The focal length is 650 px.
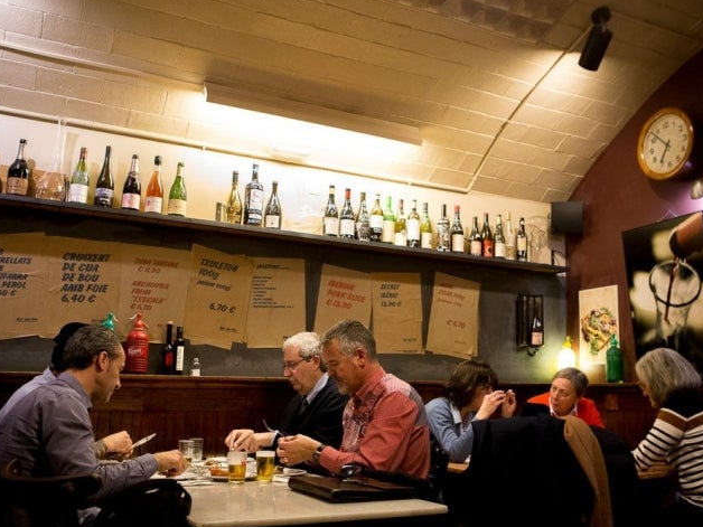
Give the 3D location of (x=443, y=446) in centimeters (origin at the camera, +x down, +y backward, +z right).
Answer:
(101, -362, 51)

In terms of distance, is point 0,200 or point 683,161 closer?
point 0,200

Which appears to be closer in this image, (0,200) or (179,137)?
(0,200)

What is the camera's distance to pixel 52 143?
4.21 m

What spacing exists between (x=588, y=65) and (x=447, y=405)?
2.32m

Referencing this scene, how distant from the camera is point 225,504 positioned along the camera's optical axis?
6.60 feet

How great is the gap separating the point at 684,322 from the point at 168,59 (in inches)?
154

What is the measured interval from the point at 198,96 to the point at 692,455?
3629 millimetres

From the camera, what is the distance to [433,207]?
5.42m

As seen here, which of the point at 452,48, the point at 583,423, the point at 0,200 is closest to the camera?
the point at 583,423

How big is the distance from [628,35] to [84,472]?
4.40 m

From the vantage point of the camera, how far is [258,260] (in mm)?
4657

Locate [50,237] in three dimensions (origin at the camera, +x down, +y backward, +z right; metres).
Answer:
(-0.16, -4.08, -1.87)

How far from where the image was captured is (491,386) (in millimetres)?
3828

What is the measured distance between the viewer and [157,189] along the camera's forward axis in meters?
4.37

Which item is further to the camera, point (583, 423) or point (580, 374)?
point (580, 374)

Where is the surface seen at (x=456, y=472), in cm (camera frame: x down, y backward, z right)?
(109, -340, 54)

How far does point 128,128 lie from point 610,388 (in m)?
4.01

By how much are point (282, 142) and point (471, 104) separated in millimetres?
1457

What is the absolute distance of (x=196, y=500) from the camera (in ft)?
6.85

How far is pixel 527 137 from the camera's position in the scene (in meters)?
5.28

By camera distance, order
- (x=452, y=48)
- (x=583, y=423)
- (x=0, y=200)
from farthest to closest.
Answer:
(x=452, y=48) > (x=0, y=200) > (x=583, y=423)

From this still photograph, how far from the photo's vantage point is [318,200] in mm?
4974
